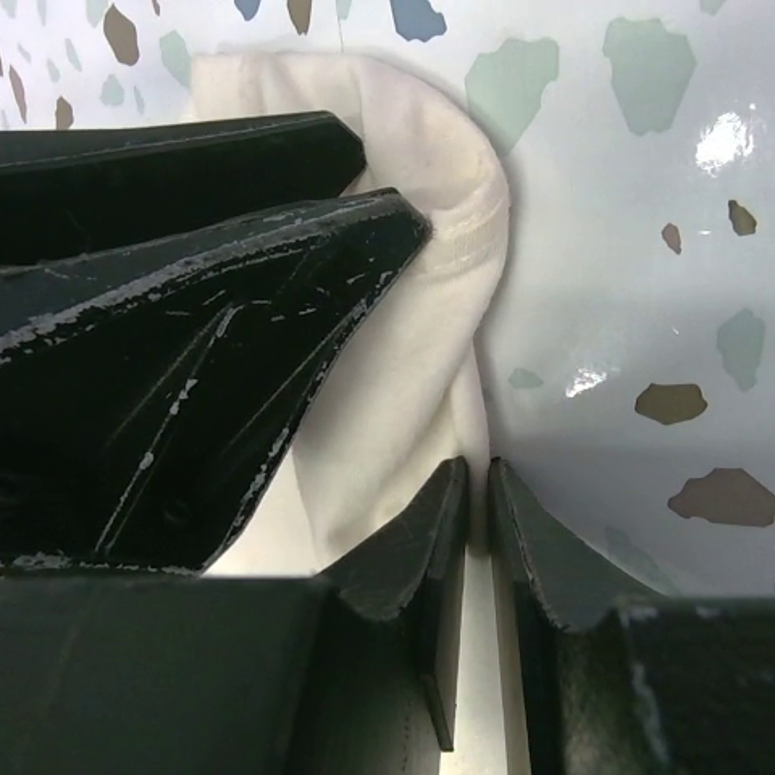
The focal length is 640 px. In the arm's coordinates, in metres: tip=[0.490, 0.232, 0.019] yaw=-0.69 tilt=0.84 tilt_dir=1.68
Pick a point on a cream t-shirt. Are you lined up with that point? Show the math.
Cream t-shirt: at (423, 372)
Where the gripper would land, going straight down: (476, 473)
Error right in the picture ≈ -0.005 m
Error up in the picture ≈ 0.027 m
Picture right, in the arm's axes = (cos(yaw), sin(yaw)) = (cos(-0.69), sin(-0.69)) = (0.771, -0.637)
Picture up, in the arm's axes = (-sin(yaw), cos(yaw)) = (0.637, 0.771)
Move = error right * picture right + error up * picture up = -0.005 * (0.771, -0.637) + 0.027 * (0.637, 0.771) = (0.013, 0.024) m
Target = tip + move = (0.490, 0.232) + (0.013, 0.024) = (0.503, 0.256) m
Length of the move = sqrt(0.013^2 + 0.024^2) = 0.027 m
Lined up (within 0.02 m)? 0.027 >= 0.02, so no
